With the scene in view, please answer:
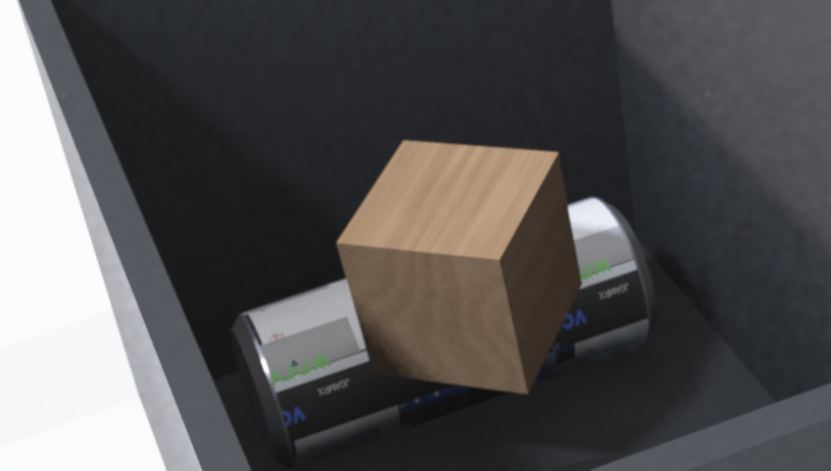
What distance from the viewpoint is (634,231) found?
0.686 metres

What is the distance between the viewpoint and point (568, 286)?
56.8 centimetres

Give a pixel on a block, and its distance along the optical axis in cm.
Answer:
(463, 264), 52.0 cm

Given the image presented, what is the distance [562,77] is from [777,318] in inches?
4.73

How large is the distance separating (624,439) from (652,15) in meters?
0.137

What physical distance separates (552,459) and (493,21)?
0.147 m

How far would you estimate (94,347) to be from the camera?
27.12 inches

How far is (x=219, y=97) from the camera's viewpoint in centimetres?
60.1

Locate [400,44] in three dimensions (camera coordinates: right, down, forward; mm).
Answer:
(-5, -63, 613)

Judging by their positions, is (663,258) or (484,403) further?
(663,258)

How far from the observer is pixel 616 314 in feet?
1.976

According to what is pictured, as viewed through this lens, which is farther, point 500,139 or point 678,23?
point 500,139

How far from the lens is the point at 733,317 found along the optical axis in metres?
0.615

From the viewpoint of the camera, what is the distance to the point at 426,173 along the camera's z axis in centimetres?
55.4

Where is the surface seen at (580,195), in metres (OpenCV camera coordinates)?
(0.060, -0.014, 0.670)

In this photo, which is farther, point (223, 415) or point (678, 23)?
point (678, 23)

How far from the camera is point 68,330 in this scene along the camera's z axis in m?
0.701
